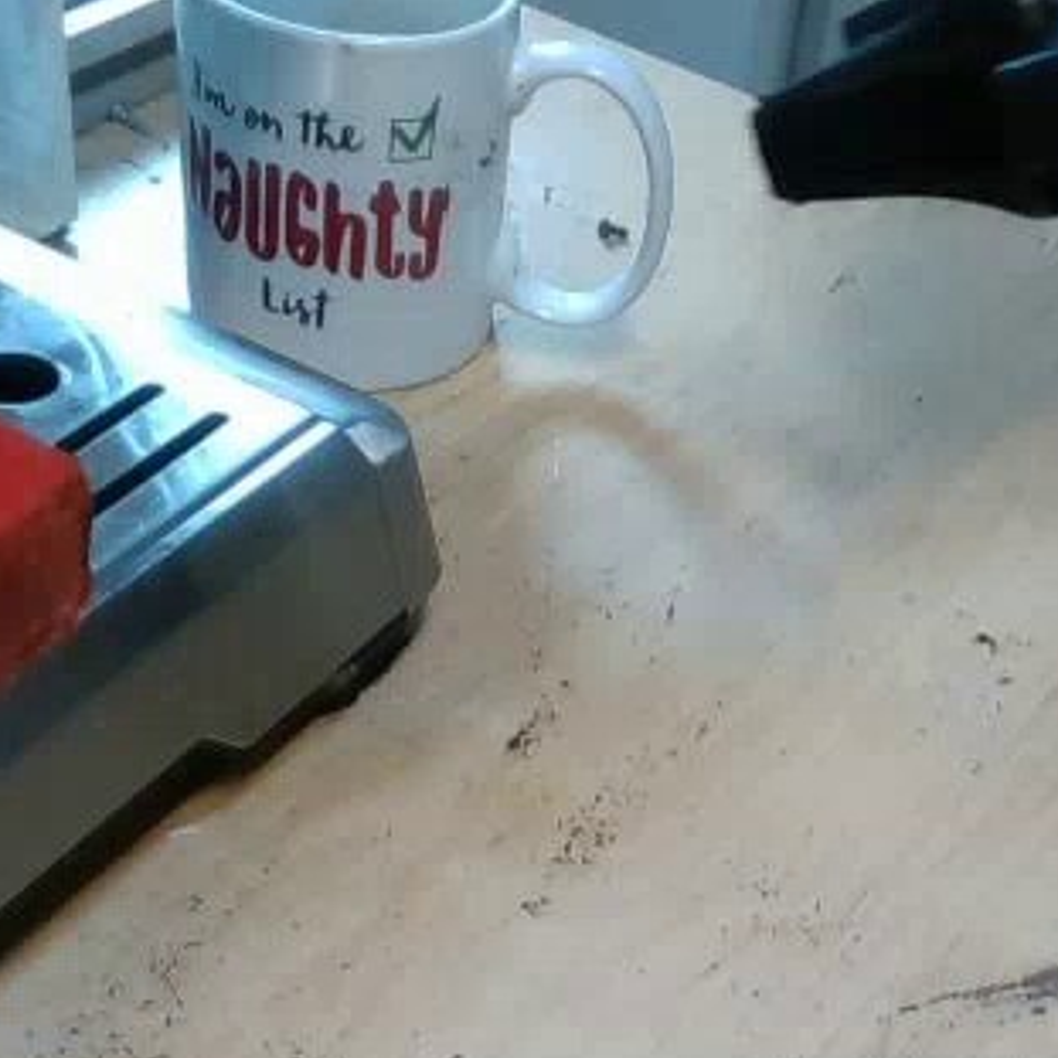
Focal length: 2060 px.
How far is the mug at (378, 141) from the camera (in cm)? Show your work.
Actual size ≈ 11.7 cm
Opposite edges: (186, 150), (665, 128)
Apparent size = sqrt((665 - 186)^2 + (150 - 128)^2) = 480 px
Depth = focal length * actual size / apparent size = 2060 * 11.7 / 480 = 50.2 cm
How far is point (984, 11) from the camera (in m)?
0.417
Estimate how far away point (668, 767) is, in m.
0.441
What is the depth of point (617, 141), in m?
0.652
